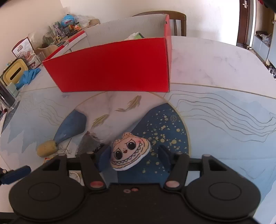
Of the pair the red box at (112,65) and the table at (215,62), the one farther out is the table.
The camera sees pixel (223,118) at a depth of eighteen centimetres.
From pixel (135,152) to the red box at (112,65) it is fifteen centimetres.
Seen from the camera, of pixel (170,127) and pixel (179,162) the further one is pixel (170,127).
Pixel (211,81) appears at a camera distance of twenty-three centimetres.
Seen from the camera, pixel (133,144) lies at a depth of fifteen centimetres.
